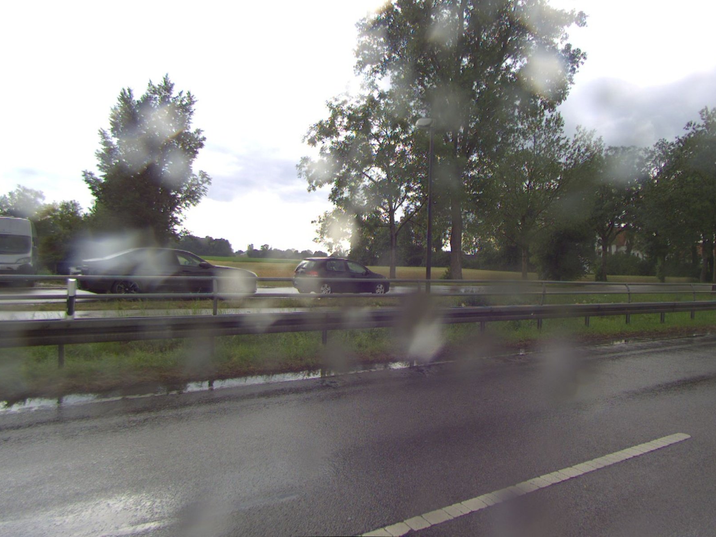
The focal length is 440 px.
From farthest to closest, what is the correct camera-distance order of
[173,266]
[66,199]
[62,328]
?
[66,199] → [173,266] → [62,328]

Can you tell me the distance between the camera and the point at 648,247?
5336 centimetres

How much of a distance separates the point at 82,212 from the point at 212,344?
52.4 metres

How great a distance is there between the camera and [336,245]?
27.5 metres

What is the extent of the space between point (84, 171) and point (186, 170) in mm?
6349

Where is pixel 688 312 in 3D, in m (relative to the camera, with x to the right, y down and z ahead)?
(11.86, 1.50, 16.00)

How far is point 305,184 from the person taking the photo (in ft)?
88.1

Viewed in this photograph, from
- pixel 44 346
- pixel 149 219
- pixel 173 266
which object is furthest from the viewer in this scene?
pixel 149 219

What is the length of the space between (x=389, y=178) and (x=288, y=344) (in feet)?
61.7

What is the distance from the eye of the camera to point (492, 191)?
35.9 meters

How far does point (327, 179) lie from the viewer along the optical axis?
25797mm

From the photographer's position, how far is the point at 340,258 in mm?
16897

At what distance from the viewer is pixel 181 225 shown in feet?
101

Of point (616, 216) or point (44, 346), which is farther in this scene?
point (616, 216)

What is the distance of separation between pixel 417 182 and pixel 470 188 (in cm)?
580

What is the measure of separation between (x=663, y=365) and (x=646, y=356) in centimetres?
65

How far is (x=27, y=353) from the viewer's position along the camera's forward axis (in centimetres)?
638

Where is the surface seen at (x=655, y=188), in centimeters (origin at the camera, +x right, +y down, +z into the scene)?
(2396, -618, 3585)

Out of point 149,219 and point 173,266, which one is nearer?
point 173,266

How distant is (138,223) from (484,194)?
79.8 ft

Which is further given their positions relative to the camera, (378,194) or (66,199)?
(66,199)

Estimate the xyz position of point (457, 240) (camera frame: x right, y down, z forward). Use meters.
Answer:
(7.38, -1.99, 32.89)

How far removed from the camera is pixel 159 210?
29.2m
